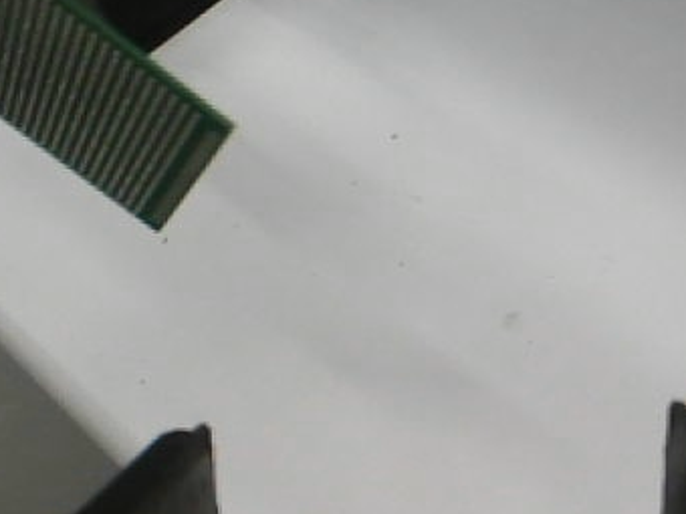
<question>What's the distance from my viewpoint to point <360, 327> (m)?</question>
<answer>approx. 0.317m</answer>
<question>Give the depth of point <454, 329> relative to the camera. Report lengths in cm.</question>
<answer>approx. 30.9cm</answer>
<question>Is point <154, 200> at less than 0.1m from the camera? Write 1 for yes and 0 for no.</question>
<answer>0</answer>
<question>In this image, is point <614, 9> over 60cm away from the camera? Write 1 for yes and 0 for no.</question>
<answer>0</answer>
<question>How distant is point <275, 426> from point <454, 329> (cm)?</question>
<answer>approx. 6.2cm</answer>
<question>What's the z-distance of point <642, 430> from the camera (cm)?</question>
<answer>approx. 27.8cm</answer>
